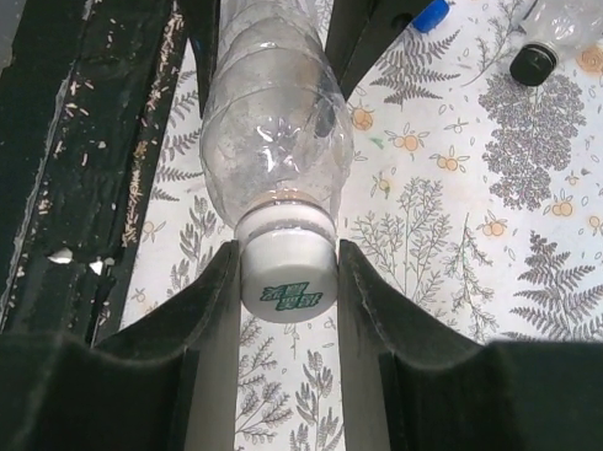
Which direction, right or left, takes the gripper closer to the dark cap seen at (534, 63)?
=> right
In the wrist camera image, does the white cap seen at (288, 258) need to be moved right or left to be at the dark cap seen at (534, 63)?
=> right
The dark cap seen at (534, 63) is fixed. To meet it, should the white cap seen at (288, 258) go farther from the camera or closer to the camera? Reply with one of those two words.
=> farther
If someone slid the white cap seen at (288, 258) over to the dark cap seen at (534, 63), would it travel up or down in the frame?
=> up
